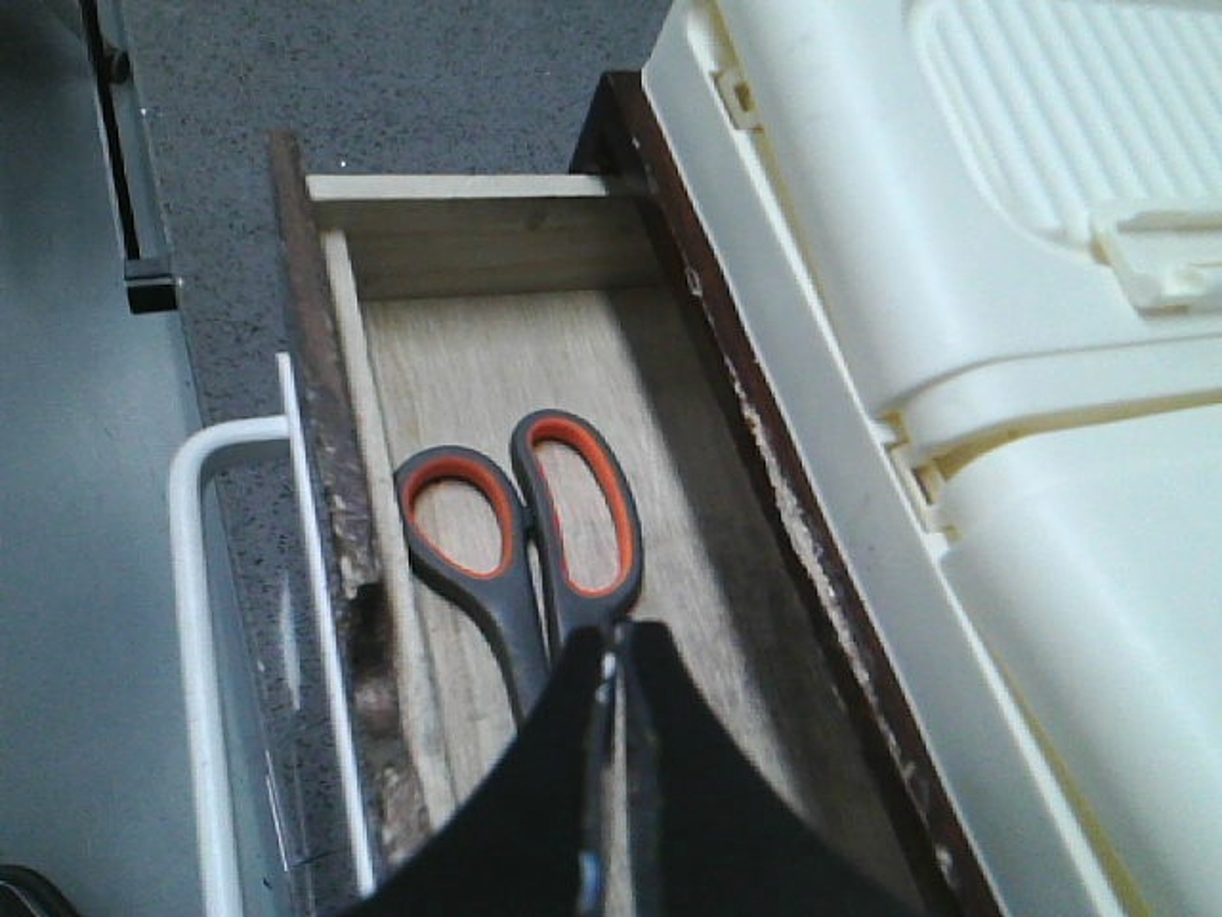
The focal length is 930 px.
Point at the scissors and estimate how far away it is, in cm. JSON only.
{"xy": [493, 597], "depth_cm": 26.5}
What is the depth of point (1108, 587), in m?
0.167
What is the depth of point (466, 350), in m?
0.315
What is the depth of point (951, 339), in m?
0.193
